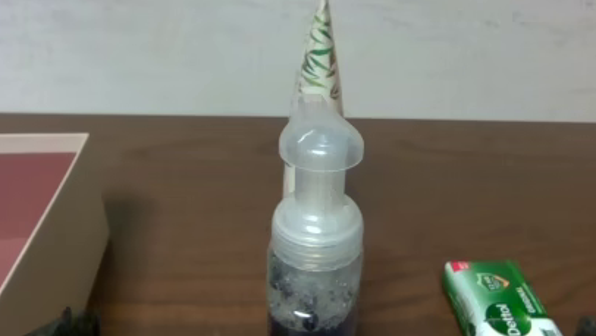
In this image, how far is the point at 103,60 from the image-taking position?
22.64 inches

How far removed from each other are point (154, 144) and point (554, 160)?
460mm

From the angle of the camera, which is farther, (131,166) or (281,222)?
(131,166)

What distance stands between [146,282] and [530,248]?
0.312m

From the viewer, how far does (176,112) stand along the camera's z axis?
614mm

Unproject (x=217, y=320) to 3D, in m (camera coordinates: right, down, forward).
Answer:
(-0.053, 0.102, 0.320)

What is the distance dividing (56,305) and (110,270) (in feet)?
0.307

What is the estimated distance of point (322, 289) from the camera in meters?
0.193

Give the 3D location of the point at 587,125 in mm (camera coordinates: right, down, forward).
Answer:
(405, -60, 637)

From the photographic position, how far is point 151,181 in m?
0.475

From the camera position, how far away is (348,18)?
22.00 inches

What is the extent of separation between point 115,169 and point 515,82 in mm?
497

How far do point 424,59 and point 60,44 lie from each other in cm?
42.9

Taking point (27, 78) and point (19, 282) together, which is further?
point (27, 78)

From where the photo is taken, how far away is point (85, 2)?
1.771 feet

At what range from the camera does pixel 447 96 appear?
0.615m

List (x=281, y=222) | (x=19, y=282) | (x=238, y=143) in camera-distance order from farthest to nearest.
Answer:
1. (x=238, y=143)
2. (x=19, y=282)
3. (x=281, y=222)

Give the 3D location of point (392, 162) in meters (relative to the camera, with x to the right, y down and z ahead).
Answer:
(0.106, -0.007, 0.523)

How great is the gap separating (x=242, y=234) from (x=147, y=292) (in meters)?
0.093

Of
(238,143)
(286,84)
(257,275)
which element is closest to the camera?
(257,275)

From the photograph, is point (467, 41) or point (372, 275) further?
point (467, 41)

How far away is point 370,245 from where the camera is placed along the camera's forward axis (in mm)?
393

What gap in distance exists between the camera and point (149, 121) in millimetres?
596
